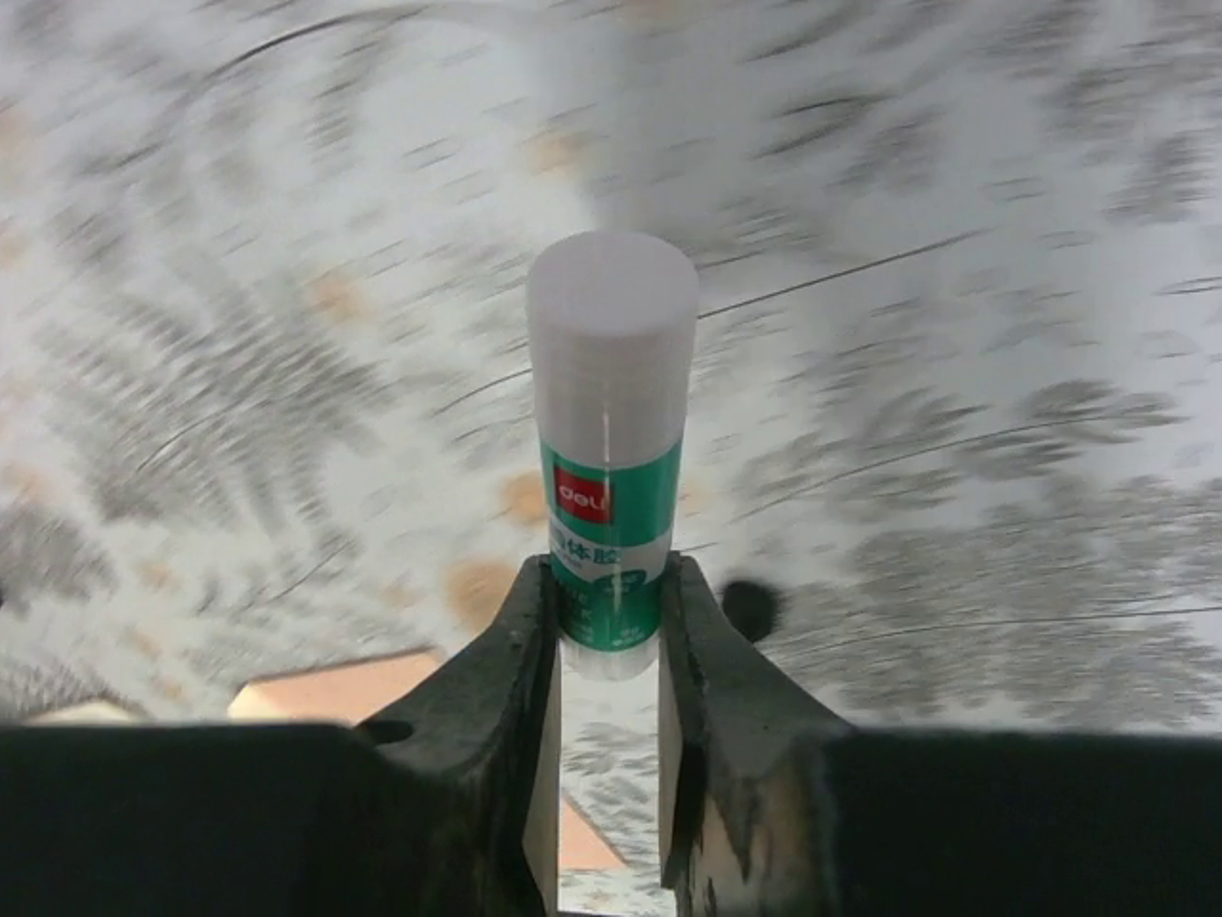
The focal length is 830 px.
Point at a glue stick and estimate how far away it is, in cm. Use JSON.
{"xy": [611, 310], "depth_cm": 9.4}
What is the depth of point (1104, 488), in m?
0.201
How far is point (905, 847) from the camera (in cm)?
3.0
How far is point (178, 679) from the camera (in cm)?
38.8
